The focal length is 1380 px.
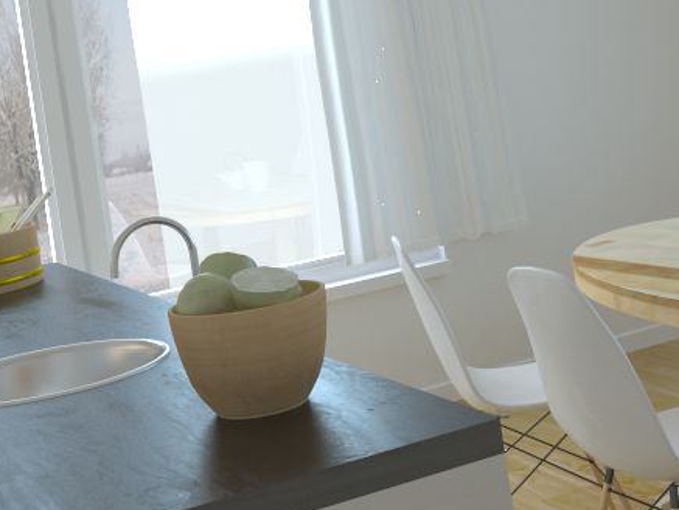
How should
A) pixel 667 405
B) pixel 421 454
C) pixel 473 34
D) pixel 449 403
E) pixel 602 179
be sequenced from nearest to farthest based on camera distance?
pixel 421 454 → pixel 449 403 → pixel 667 405 → pixel 473 34 → pixel 602 179

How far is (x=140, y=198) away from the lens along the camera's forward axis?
16.5 feet

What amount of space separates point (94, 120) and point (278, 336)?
3.34 metres

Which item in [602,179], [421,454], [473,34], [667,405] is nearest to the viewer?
[421,454]

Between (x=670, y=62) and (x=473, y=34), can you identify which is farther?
(x=670, y=62)

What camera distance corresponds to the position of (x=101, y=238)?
195 inches

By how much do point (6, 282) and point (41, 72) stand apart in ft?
5.43

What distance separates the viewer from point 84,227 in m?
4.95

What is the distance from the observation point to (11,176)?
4.84 meters

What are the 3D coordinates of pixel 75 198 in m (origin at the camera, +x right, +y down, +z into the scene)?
(-0.94, -0.20, 4.95)

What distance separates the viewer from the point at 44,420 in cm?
195

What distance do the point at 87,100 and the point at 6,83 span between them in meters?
0.29

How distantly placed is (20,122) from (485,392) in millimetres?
2047

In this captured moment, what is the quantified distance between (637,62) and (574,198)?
0.65m

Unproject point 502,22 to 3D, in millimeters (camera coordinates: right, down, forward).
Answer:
(658, -929, 5465)

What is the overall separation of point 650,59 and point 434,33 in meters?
1.08

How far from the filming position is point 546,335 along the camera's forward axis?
2870 mm

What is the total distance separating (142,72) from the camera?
4991mm

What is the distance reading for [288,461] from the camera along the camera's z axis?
1.57 m

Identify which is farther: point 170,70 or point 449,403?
point 170,70

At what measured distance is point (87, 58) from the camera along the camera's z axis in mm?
4908

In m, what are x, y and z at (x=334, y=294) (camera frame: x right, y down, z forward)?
(-0.02, 0.14, 5.20)

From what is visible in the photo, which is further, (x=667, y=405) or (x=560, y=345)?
(x=667, y=405)
